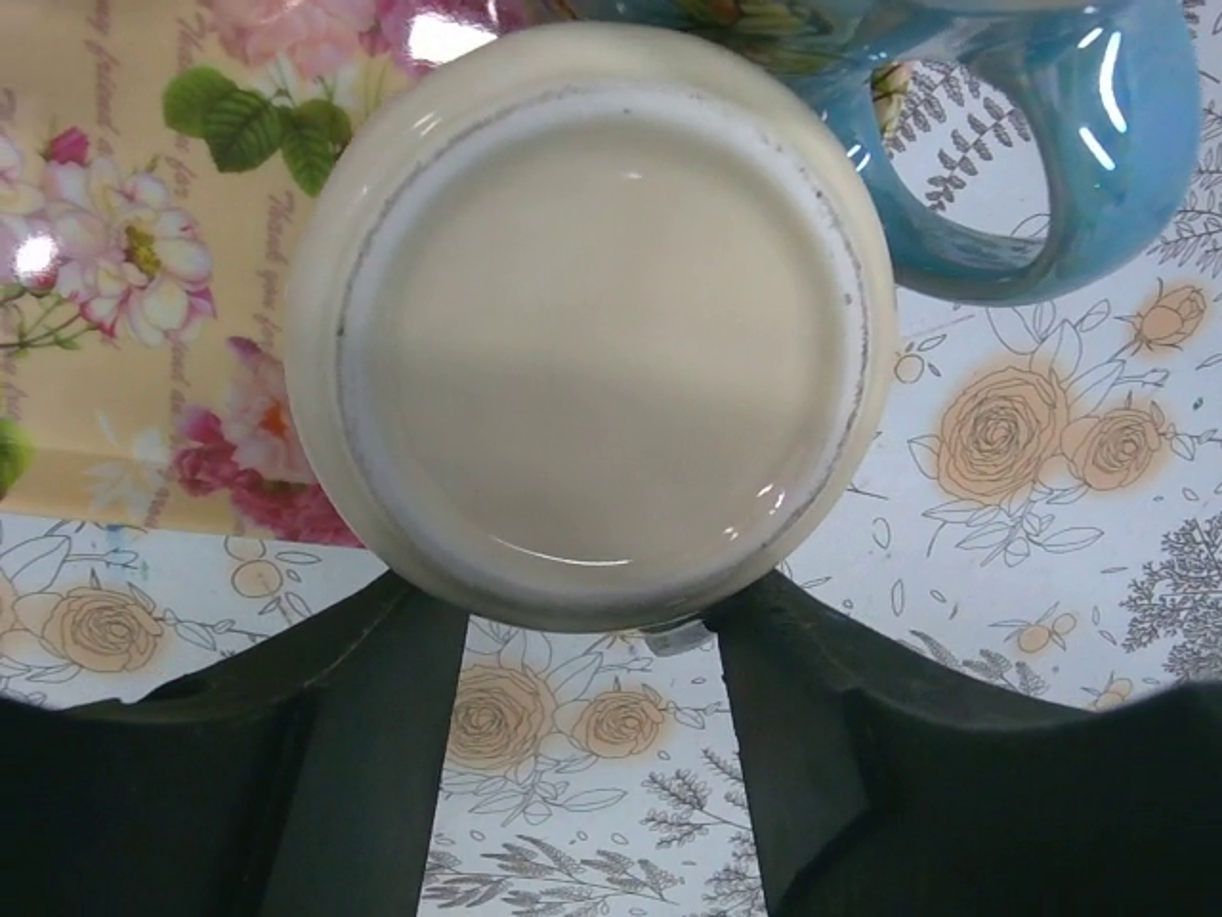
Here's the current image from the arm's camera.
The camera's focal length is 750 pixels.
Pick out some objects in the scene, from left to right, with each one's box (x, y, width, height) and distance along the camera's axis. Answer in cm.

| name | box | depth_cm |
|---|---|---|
| floral tray | [0, 0, 531, 544] | 15.6 |
| blue ceramic mug | [527, 0, 674, 306] | 8.4 |

